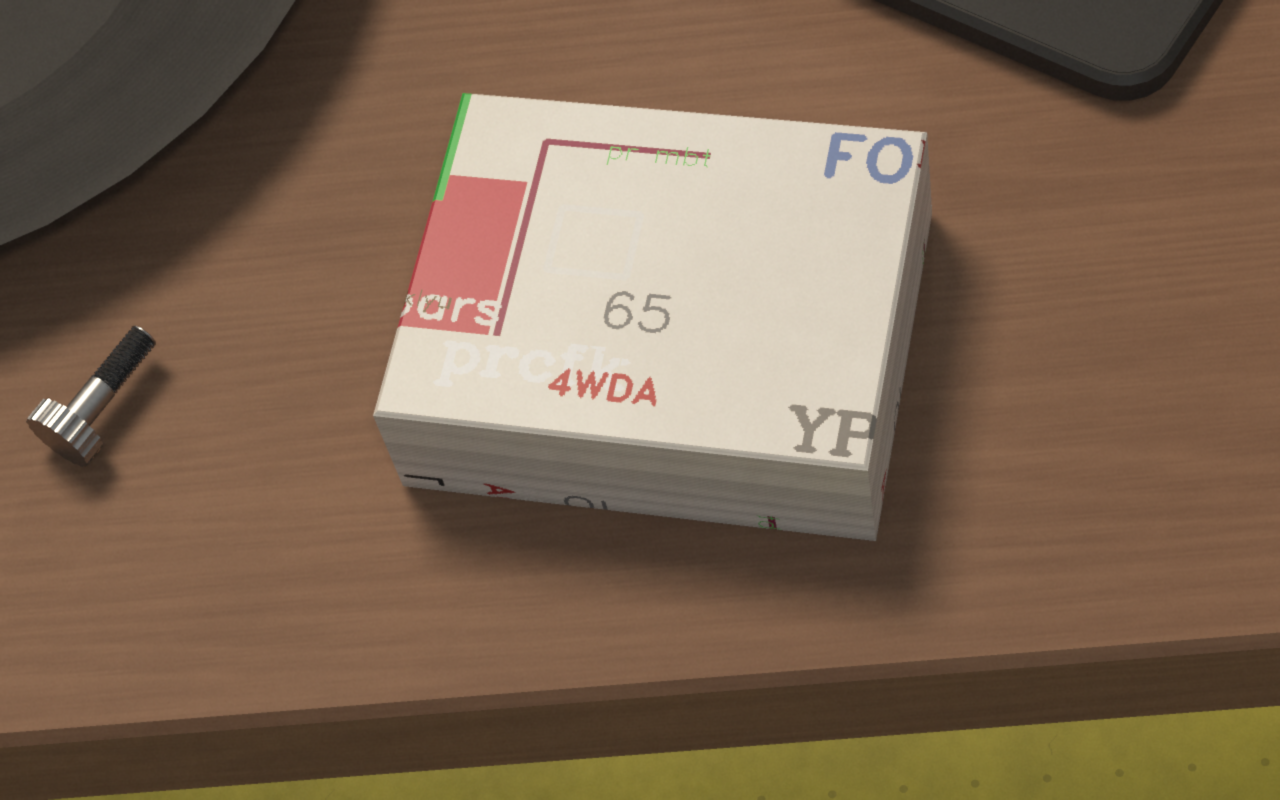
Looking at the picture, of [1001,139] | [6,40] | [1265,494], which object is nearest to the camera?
[1265,494]

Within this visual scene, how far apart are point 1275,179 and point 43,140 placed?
0.802ft

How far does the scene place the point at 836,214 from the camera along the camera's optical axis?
0.497m

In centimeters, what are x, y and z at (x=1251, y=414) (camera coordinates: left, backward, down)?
(-11.2, -49.8, 0.3)

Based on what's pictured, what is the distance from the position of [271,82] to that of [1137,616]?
21.2 centimetres

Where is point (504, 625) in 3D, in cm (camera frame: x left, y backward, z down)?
(2.5, -49.5, 4.1)

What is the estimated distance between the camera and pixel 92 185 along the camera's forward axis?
533 millimetres

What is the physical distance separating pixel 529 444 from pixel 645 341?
0.028m

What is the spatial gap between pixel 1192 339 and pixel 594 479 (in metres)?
0.115

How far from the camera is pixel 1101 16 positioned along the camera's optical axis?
536mm

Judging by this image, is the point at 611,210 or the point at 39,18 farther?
the point at 39,18

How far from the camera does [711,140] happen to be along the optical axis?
0.509 metres

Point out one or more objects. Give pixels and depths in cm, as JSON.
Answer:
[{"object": "box", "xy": [662, 314], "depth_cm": 49.1}]

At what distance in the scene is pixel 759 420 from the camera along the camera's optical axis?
0.478 metres

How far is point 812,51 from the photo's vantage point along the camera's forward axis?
21.72 inches

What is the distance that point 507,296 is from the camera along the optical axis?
49.7 centimetres

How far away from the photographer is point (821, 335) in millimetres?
485

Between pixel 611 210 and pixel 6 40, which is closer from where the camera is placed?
pixel 611 210
